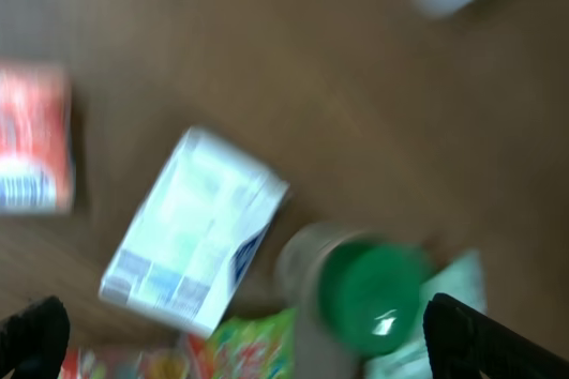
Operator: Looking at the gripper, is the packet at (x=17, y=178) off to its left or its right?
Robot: Left
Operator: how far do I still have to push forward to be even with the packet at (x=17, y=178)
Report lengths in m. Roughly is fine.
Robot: 0.09 metres
